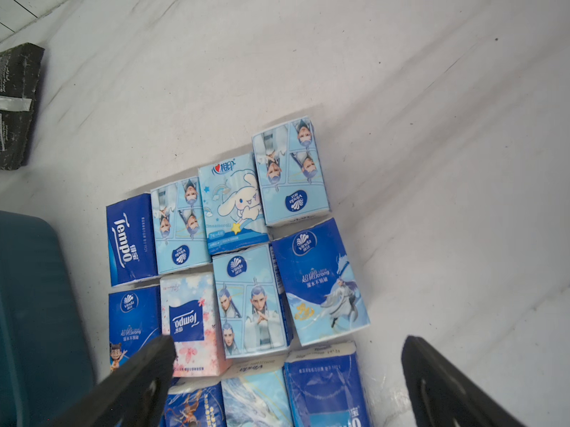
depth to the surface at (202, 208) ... 20.5cm
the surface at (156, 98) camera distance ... 27.2cm
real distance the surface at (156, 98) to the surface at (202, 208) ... 15.5cm
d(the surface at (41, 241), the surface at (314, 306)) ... 30.2cm
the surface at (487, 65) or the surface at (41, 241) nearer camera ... the surface at (487, 65)
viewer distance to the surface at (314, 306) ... 17.2cm
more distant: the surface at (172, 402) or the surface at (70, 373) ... the surface at (70, 373)
